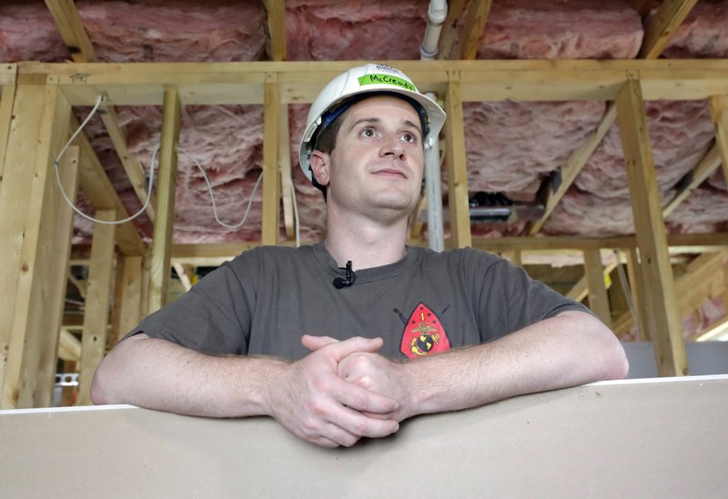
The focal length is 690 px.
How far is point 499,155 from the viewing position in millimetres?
4145

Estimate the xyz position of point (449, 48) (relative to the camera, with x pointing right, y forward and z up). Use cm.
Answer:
(39, 312, 91)

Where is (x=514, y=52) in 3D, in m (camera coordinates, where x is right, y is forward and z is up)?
(0.67, 3.06, 0.87)

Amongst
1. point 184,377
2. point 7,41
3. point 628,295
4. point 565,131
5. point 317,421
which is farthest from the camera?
point 628,295

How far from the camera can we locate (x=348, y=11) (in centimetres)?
297

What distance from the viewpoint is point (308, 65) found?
287 centimetres

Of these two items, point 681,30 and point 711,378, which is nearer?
point 711,378

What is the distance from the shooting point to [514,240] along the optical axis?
5.18m

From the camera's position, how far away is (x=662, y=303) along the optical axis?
257 centimetres

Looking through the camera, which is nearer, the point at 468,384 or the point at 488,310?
the point at 468,384

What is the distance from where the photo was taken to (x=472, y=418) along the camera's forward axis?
0.95 metres

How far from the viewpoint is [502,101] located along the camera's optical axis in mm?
3621

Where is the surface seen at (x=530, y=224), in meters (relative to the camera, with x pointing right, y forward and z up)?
(1.24, 5.12, 0.19)

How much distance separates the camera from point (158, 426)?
95 centimetres

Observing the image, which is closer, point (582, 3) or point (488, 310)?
point (488, 310)

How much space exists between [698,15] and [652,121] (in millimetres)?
889

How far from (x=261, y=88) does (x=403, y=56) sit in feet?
2.35

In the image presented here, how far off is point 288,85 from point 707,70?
1.80 metres

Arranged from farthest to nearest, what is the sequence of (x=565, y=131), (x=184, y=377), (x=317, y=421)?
(x=565, y=131), (x=184, y=377), (x=317, y=421)

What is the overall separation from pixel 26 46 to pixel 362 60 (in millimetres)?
1453

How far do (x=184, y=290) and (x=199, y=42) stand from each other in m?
3.65

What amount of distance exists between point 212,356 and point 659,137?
3.55 m

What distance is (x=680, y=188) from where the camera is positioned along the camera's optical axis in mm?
4559
